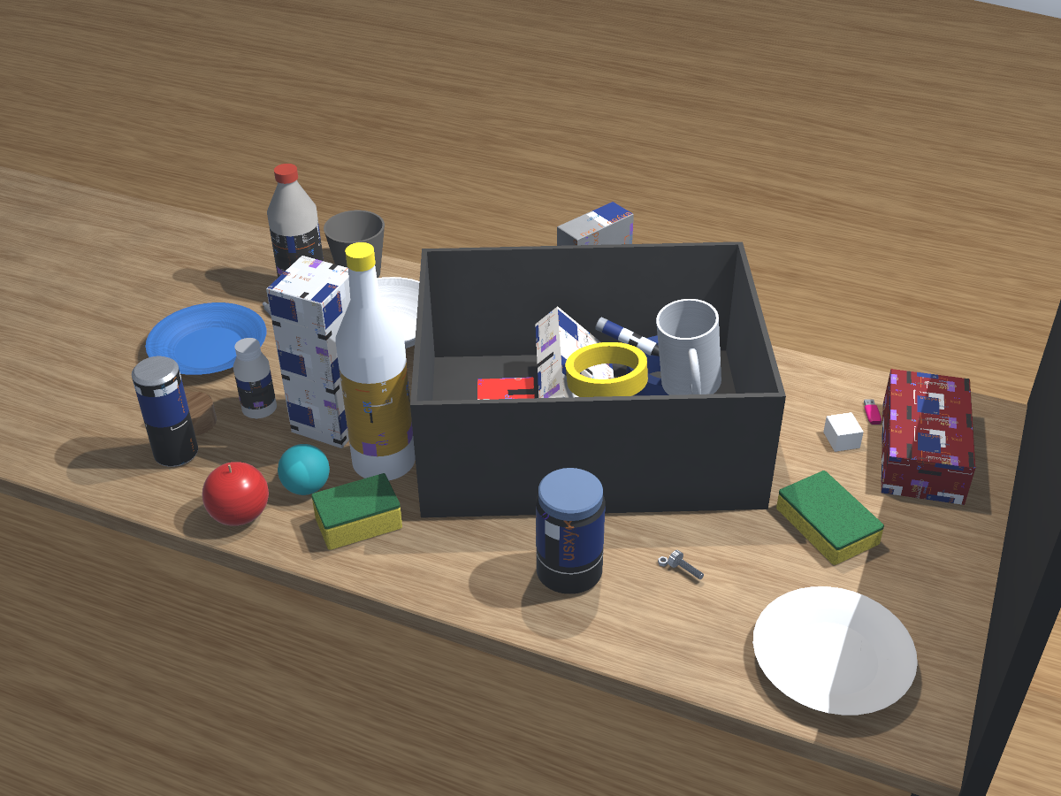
Prompt: In this image, which is closer: the plate at pixel (835,650) or the block at pixel (843,432)? Answer in a sentence.
Response: Of the plate at pixel (835,650) and the block at pixel (843,432), nearest the camera position is the plate.

Prompt: What distance is the box at pixel (927,437) from the camera at? Roughly is fine. Answer in a sentence.
Response: Relative to the camera, the box at pixel (927,437) sits at a depth of 145 centimetres.

Prompt: What's the additional depth of point (993,225) compared with the plug at pixel (872,412)? Roughly is fine. Answer in a sentence.
Response: The distance from the camera to point (993,225) exceeds that to the plug at pixel (872,412) by 154 centimetres.

Prompt: How far away from the viewer does point (114,294) sit? Roughly is fine. Answer in a sentence.
Response: The camera sees point (114,294) at a depth of 179 centimetres.

Prompt: Depth reading at point (195,585)? Roughly is fine. Answer in a sentence.
Response: Measured from the camera, point (195,585) is 223 centimetres away.

Prompt: what is distance between the plate at pixel (835,650) and the plug at pixel (872,412)
Roughly is fine. Answer in a sentence.
Response: The distance separating the plate at pixel (835,650) and the plug at pixel (872,412) is roughly 38 centimetres.

Prompt: Given point (777,599) and point (129,282), return the one farther from the camera. Answer in a sentence.
Response: Comparing point (777,599) with point (129,282), the object at greater depth is point (129,282).

Prompt: Along the viewing direction, how far away is point (229,485)? Roughly is fine. Answer in a sentence.
Response: The camera sees point (229,485) at a depth of 139 centimetres.

